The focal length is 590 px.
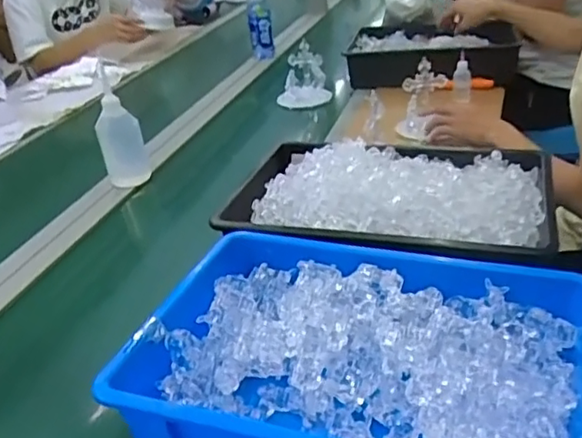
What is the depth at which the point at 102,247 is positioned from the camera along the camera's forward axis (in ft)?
3.590

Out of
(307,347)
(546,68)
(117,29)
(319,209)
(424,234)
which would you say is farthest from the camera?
(117,29)

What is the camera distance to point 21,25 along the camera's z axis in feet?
6.866

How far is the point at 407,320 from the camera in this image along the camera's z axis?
57.8 cm

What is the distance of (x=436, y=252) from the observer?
24.89 inches

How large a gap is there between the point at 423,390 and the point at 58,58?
1.942 metres

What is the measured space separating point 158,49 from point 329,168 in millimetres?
1570

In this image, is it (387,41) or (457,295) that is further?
(387,41)

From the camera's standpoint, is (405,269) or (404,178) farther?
(404,178)

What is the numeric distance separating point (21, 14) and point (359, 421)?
2.010 metres

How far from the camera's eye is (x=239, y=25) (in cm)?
251.6

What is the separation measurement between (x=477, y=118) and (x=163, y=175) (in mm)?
611

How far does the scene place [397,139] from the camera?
1197mm

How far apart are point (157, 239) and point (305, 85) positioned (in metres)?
0.602

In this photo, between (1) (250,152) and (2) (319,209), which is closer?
(2) (319,209)

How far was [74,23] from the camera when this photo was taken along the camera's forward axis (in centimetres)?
220.9

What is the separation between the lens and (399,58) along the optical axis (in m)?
1.406

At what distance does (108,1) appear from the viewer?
2.373 meters

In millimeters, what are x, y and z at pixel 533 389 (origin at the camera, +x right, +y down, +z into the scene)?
(206, 145, 484)

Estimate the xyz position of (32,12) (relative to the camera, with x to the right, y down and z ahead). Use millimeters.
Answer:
(-857, -684, 2061)

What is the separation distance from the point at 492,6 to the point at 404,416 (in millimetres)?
1151

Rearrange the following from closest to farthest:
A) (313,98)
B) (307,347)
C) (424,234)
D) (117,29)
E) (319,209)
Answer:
(307,347) → (424,234) → (319,209) → (313,98) → (117,29)

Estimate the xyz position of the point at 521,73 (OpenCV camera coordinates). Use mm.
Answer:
(685, -431, 1726)
